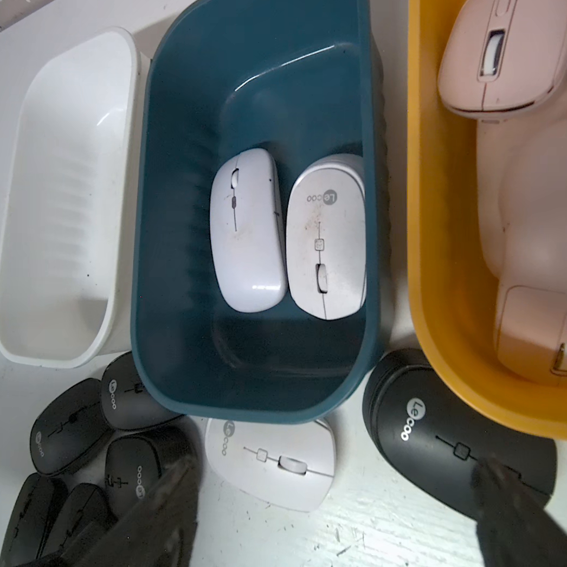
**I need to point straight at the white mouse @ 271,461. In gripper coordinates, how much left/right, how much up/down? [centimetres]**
4.0 centimeters to the left and 10.6 centimeters down

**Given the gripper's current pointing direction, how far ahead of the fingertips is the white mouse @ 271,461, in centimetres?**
approx. 8.5 centimeters

